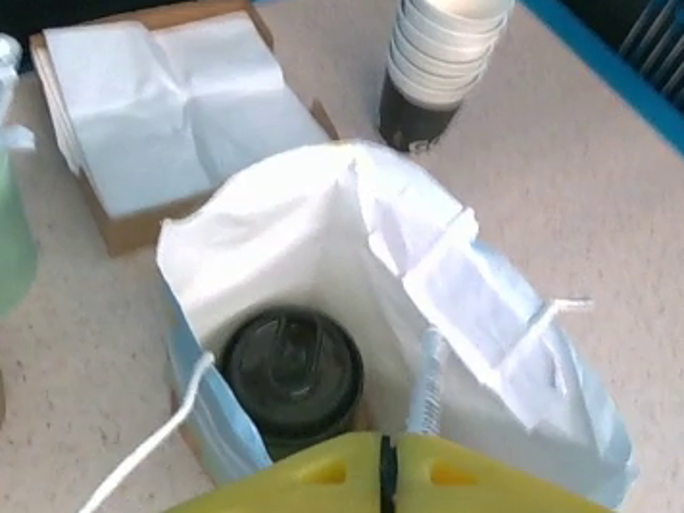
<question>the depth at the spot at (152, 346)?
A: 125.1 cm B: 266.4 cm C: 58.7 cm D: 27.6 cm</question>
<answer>C: 58.7 cm</answer>
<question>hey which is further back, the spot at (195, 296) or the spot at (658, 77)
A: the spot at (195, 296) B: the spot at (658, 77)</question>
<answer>B: the spot at (658, 77)</answer>
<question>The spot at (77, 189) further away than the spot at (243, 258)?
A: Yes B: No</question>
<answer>A: Yes</answer>
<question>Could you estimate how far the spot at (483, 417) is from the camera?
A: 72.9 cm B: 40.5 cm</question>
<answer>B: 40.5 cm</answer>
